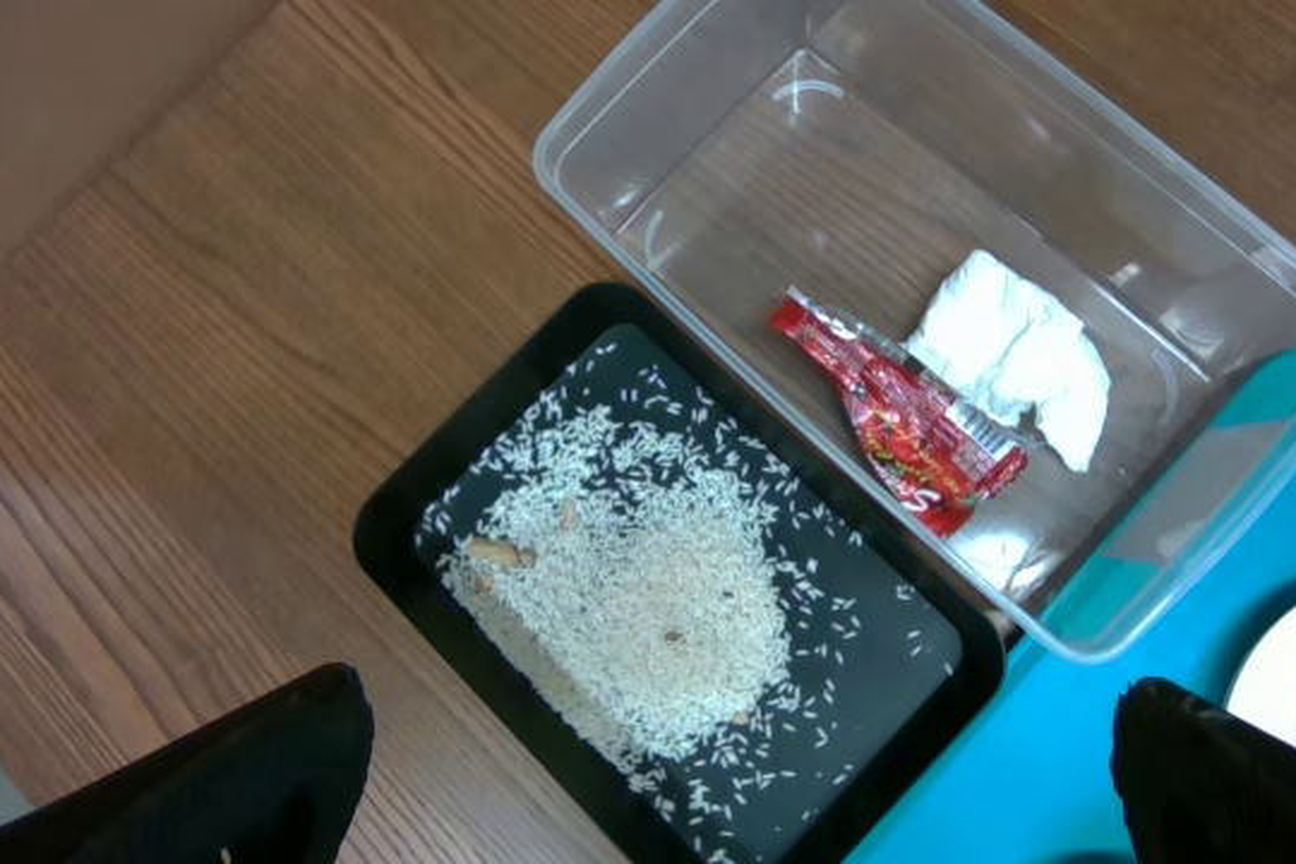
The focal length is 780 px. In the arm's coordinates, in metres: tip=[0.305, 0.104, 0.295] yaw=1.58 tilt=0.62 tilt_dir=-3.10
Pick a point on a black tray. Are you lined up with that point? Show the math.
Black tray: at (421, 519)
Going straight down, the gripper lands at: (761, 602)
Error right in the image ~ -0.180 m
Error up in the image ~ 0.042 m
Image right, in the arm's axes = (cos(yaw), sin(yaw)) = (cos(1.58), sin(1.58)) = (-0.009, 1.000)
Image up, in the arm's axes = (-sin(yaw), cos(yaw)) = (-1.000, -0.009)
Move = error right * image right + error up * image up = -0.180 * (-0.009, 1.000) + 0.042 * (-1.000, -0.009) = (-0.040, -0.180) m
Target = tip + move = (0.305, 0.104) + (-0.040, -0.180) = (0.265, -0.076) m
Length of the move = sqrt((-0.040)**2 + (-0.180)**2) = 0.184 m
Lined up (within 0.02 m)? 0.184 >= 0.02, so no
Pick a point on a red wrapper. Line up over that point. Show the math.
Red wrapper: at (901, 416)
Going straight down, the gripper lands at: (761, 602)
Error right in the image ~ 0.066 m
Error up in the image ~ 0.088 m
Image right, in the arm's axes = (cos(yaw), sin(yaw)) = (cos(1.58), sin(1.58)) = (-0.009, 1.000)
Image up, in the arm's axes = (-sin(yaw), cos(yaw)) = (-1.000, -0.009)
Move = error right * image right + error up * image up = 0.066 * (-0.009, 1.000) + 0.088 * (-1.000, -0.009) = (-0.089, 0.065) m
Target = tip + move = (0.305, 0.104) + (-0.089, 0.065) = (0.216, 0.169) m
Length of the move = sqrt((-0.089)**2 + 0.065**2) = 0.110 m
Already lined up (within 0.02 m)? 0.110 >= 0.02, so no
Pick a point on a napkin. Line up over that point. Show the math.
Napkin: at (1011, 358)
Going straight down, the gripper lands at: (761, 602)
Error right in the image ~ 0.118 m
Error up in the image ~ 0.116 m
Image right, in the arm's axes = (cos(yaw), sin(yaw)) = (cos(1.58), sin(1.58)) = (-0.009, 1.000)
Image up, in the arm's axes = (-sin(yaw), cos(yaw)) = (-1.000, -0.009)
Move = error right * image right + error up * image up = 0.118 * (-0.009, 1.000) + 0.116 * (-1.000, -0.009) = (-0.117, 0.117) m
Target = tip + move = (0.305, 0.104) + (-0.117, 0.117) = (0.188, 0.221) m
Length of the move = sqrt((-0.117)**2 + 0.117**2) = 0.165 m
Already lined up (within 0.02 m)? 0.165 >= 0.02, so no
